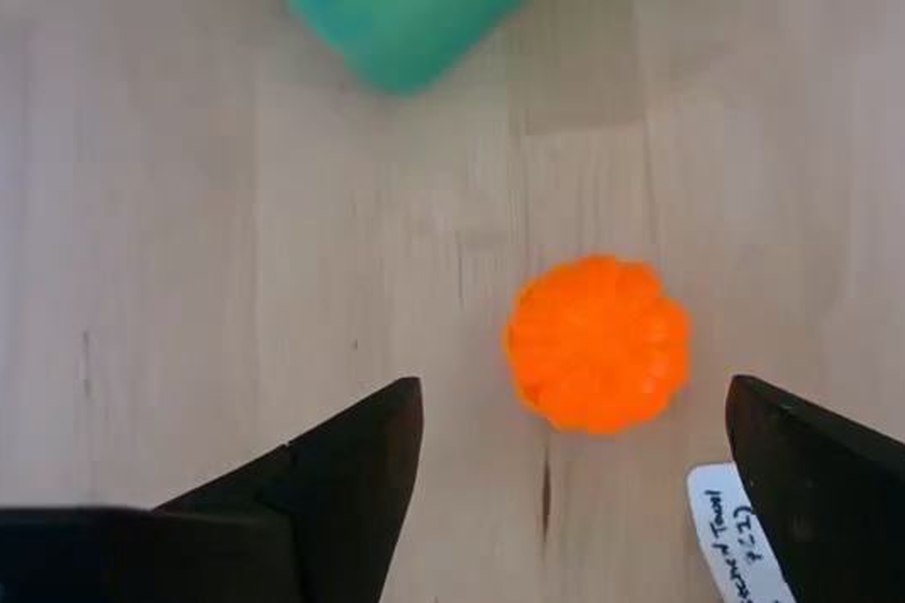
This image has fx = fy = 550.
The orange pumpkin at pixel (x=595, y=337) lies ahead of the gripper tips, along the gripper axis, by 4 centimeters.
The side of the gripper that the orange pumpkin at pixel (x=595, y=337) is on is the right.
